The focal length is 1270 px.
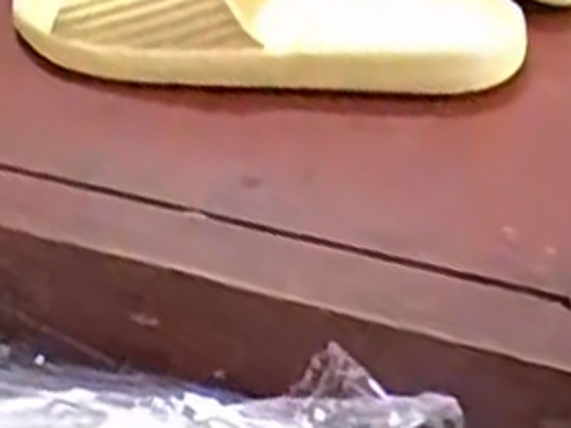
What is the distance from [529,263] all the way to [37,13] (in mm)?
264

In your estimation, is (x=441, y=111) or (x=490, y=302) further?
(x=441, y=111)

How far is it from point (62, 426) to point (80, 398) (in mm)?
14

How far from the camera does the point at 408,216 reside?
503 millimetres

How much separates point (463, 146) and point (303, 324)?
0.12m

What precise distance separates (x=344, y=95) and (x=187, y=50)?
0.07 metres

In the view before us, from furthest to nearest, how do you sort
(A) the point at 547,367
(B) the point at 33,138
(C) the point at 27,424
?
1. (B) the point at 33,138
2. (C) the point at 27,424
3. (A) the point at 547,367

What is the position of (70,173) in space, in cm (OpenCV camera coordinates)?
(-9.0, -1.7, 52.9)

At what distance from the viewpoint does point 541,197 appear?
50.7 centimetres

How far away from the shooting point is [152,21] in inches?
21.95

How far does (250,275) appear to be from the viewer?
0.48m

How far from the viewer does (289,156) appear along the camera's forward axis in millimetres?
531

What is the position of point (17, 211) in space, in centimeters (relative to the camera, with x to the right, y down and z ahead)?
(-10.7, -0.1, 50.8)

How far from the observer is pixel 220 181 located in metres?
0.52

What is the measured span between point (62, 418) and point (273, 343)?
8.7cm

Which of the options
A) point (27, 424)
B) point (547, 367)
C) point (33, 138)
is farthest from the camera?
point (33, 138)

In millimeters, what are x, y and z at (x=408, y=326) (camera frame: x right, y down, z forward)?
(44, 40, 452)

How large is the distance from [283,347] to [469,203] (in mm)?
93

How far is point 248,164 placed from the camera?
526 millimetres

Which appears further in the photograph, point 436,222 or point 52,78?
point 52,78

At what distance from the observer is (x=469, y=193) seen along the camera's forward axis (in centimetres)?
50.8

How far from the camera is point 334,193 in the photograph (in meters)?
0.51

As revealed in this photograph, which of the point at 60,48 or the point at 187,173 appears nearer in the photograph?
the point at 187,173
